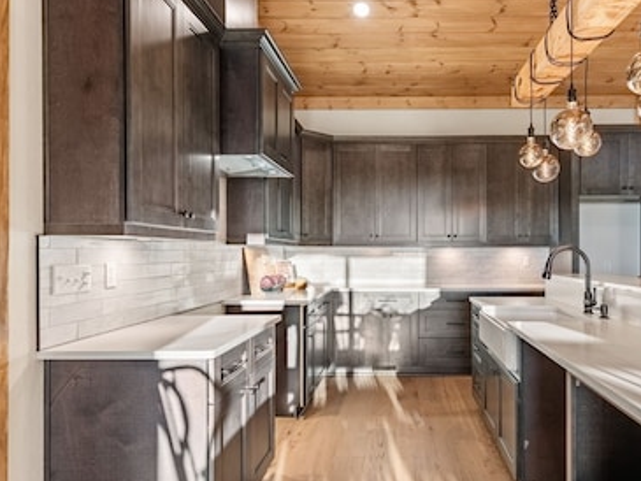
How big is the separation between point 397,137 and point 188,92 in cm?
361

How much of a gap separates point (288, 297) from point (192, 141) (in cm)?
201

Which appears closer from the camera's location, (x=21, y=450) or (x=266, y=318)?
(x=21, y=450)

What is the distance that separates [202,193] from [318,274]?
356 cm

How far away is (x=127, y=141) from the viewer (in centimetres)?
238

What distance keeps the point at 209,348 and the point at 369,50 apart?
15.5 feet

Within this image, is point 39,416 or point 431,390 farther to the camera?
point 431,390

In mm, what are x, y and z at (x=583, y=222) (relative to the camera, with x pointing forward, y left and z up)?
(6380, -2917, 208)

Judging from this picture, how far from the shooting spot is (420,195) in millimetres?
6316

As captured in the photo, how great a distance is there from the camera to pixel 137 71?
8.13 feet

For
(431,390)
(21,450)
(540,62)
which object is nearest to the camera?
(21,450)

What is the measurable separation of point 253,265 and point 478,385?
87.8 inches

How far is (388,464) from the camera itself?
11.4 feet

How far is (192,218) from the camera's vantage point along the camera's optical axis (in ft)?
9.94

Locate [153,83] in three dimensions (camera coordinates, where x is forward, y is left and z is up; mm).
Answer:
(2626, 680, 648)

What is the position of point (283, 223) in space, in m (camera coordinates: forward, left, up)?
(5.51, 0.32, 0.15)

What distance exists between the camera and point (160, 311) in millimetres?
3535

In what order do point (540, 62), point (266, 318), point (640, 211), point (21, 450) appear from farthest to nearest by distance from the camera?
point (640, 211) > point (540, 62) > point (266, 318) > point (21, 450)

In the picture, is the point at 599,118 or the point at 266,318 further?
the point at 599,118

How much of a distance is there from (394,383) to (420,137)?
2580 mm

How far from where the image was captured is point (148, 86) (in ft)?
8.45

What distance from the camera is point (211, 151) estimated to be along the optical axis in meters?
3.41

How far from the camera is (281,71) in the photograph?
414cm
